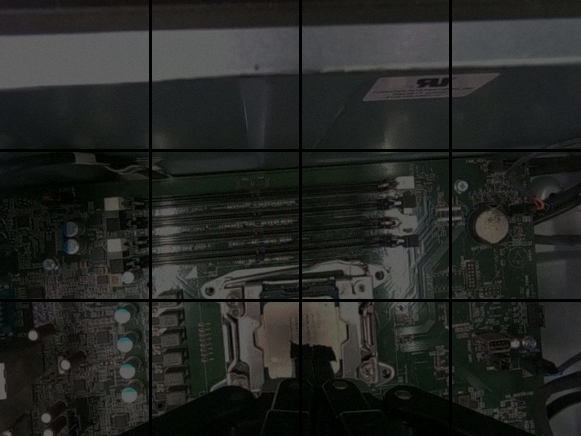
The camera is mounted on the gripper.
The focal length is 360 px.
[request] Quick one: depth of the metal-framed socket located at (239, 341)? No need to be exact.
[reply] From where the picture was taken, the metal-framed socket located at (239, 341) is about 194 millimeters away.
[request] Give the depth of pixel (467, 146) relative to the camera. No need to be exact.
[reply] The depth at pixel (467, 146) is 179 millimeters.
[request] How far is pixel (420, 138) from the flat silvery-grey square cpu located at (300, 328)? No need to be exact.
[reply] From pixel (420, 138) to the flat silvery-grey square cpu located at (300, 328) it is 113 millimeters.
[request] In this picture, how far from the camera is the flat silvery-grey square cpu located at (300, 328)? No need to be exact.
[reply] The distance between the lens and the flat silvery-grey square cpu located at (300, 328) is 194 millimeters.
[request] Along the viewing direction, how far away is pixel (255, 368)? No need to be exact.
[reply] Pixel (255, 368) lies at roughly 193 millimeters from the camera.
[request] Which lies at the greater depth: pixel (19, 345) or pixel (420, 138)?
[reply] Checking pixel (19, 345) against pixel (420, 138), the farther from the camera turns out to be pixel (19, 345).
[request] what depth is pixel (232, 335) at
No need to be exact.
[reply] The depth of pixel (232, 335) is 194 millimeters.
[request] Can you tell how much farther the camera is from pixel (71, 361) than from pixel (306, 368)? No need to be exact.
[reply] Compared with pixel (306, 368), pixel (71, 361) is farther from the lens by 43 millimeters.
